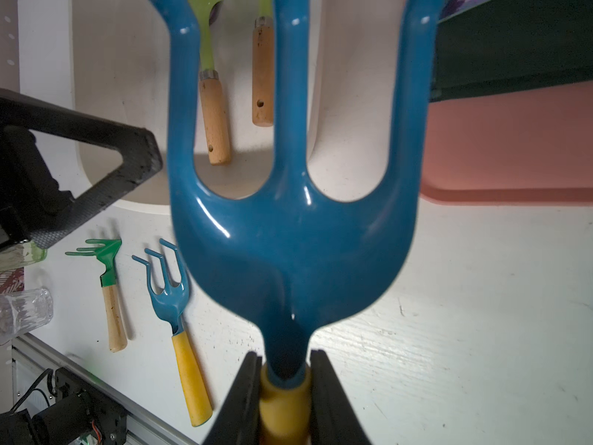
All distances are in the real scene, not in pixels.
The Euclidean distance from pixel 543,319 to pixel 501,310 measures 0.023 m.
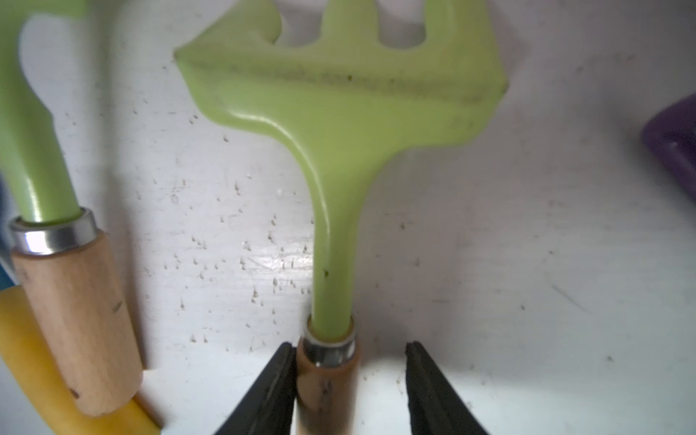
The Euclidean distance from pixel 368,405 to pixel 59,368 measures 0.130 m.
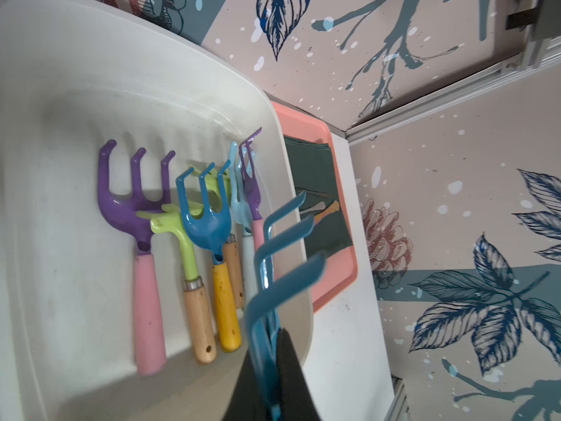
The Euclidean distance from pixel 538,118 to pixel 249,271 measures 0.713 m.
